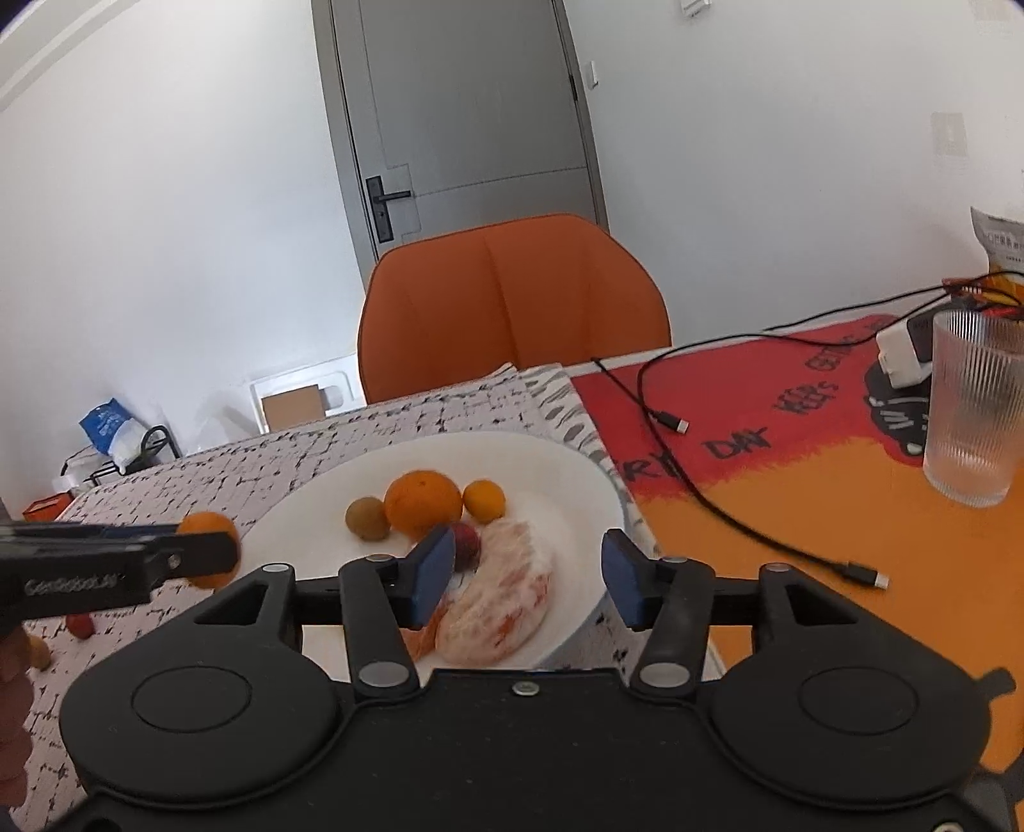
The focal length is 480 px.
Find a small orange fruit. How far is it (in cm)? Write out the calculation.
Position in the image: (484, 500)
Opposite edges: (465, 509), (504, 492)
Size in the image = √((504 - 465)² + (509 - 492)²) = 43 px
Actual size ≈ 2.3 cm
Distance from the camera = focal length · actual size / size in the image = 480 · 2.3 / 43 = 25.7 cm
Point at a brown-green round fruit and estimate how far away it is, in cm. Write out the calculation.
Position in the image: (367, 517)
Opposite edges: (359, 498), (373, 542)
Size in the image = √((373 - 359)² + (542 - 498)²) = 46 px
Actual size ≈ 2.7 cm
Distance from the camera = focal length · actual size / size in the image = 480 · 2.7 / 46 = 28.2 cm
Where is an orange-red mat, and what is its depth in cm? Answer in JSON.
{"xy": [800, 486], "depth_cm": 25.5}
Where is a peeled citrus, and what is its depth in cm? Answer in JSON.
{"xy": [507, 596], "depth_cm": 18.1}
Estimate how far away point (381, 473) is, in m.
0.286
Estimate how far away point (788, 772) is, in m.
0.035
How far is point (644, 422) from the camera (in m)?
0.358
